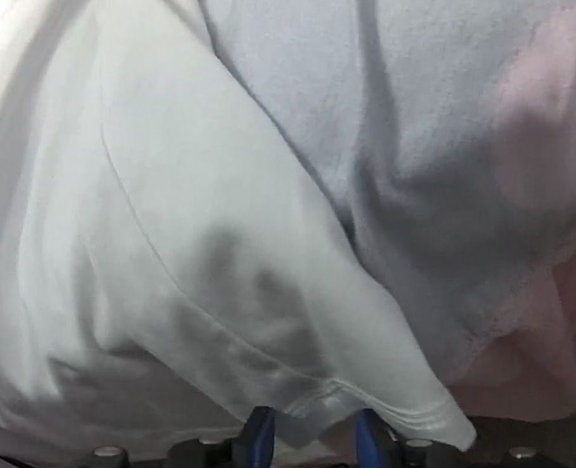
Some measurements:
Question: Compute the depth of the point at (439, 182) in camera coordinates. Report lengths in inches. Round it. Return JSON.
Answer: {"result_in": 6}

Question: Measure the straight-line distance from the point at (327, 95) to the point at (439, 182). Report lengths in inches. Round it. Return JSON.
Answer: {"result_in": 2}

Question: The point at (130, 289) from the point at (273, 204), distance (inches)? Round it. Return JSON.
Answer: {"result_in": 3}

